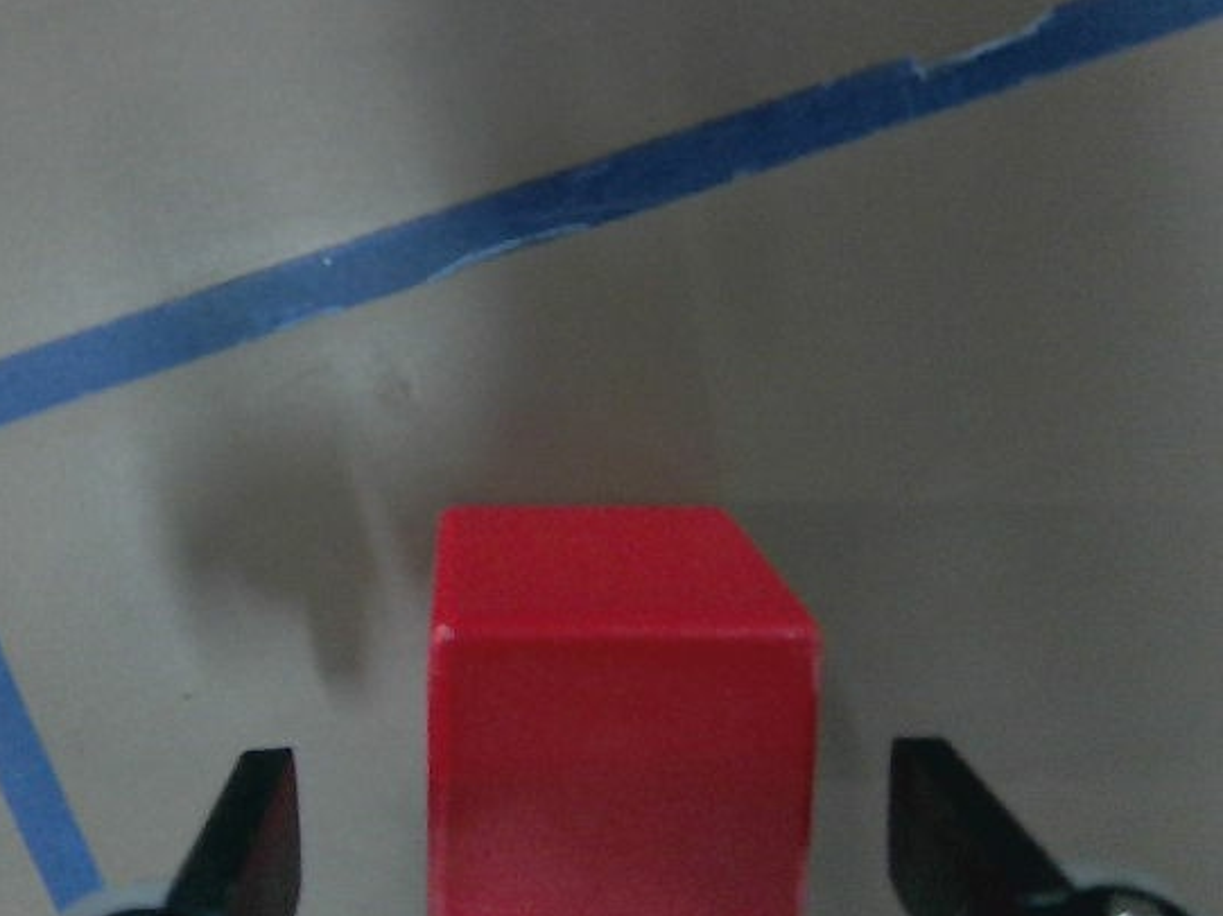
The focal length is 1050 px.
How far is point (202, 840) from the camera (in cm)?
12.0
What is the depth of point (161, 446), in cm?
16.9
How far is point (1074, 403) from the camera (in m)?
0.175
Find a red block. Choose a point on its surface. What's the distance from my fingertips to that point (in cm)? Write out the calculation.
Where the fingertips would meet: pixel (587, 773), depth ≈ 16.0 cm
Red block: pixel (622, 654), depth ≈ 12.5 cm
Forward = object depth - fingertip depth = 12.5 - 16.0 = -3.5 cm
Right of the fingertips ≈ 0.2 cm
Down from the fingertips ≈ -2.7 cm
Distance = √(forward² + right² + down²) = √((-3.5)² + 0.2² + (-2.7)²) = 4.4 cm
